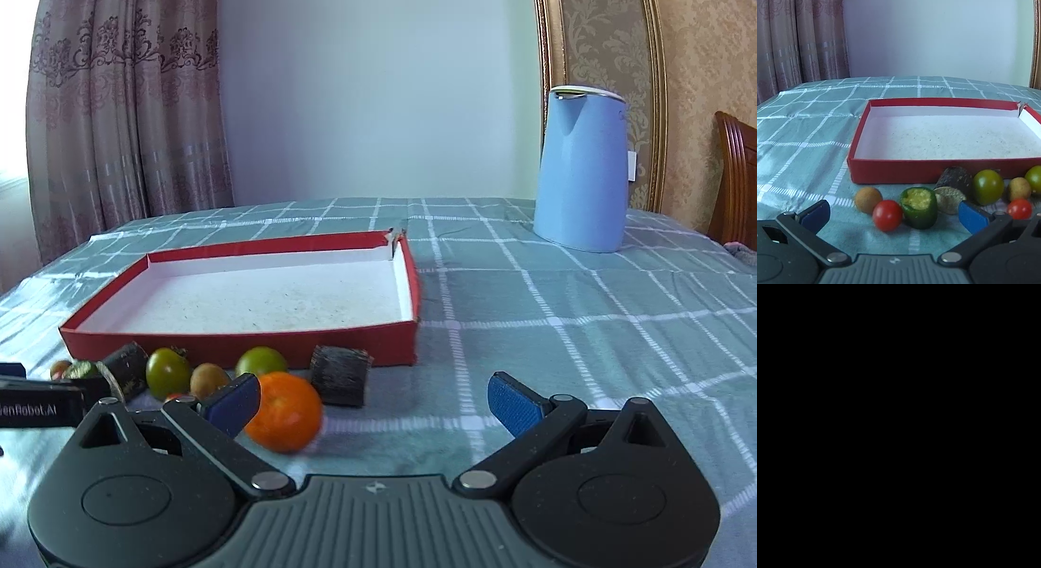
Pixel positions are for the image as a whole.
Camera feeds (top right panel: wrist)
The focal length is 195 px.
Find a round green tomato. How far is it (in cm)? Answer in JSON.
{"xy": [988, 187], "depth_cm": 16.9}
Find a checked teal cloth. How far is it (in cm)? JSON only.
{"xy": [777, 156], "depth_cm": 26.2}
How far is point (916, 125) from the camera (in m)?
0.321
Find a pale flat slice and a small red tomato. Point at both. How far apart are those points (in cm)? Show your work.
Pale flat slice: pixel (948, 199), depth ≈ 16.6 cm
Small red tomato: pixel (887, 215), depth ≈ 15.2 cm
Difference in the image plane ≈ 5.4 cm
Depth difference = 16.6 − 15.2 = 1.4 cm
Straight-line distance = √(difference in the image plane² + depth difference²) = √(5.4² + 1.4²) = 5.6 cm
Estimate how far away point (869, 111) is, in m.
0.335
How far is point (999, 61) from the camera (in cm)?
93.5
